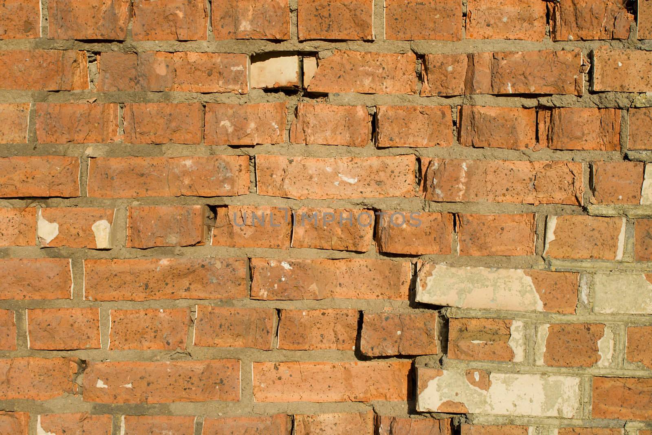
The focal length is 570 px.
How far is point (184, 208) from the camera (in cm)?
87.9
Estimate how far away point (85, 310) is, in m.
0.888
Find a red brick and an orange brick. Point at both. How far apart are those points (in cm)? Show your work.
Red brick: at (503, 181), depth ≈ 87.2 cm
Orange brick: at (164, 278), depth ≈ 88.1 cm
Gap across the image ≈ 54.2 cm
Depth gap = 88.1 - 87.2 = 0.9 cm
Straight-line distance = √(gap across the image² + depth gap²) = √(54.2² + 0.9²) = 54.2 cm
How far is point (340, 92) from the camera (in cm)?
87.9
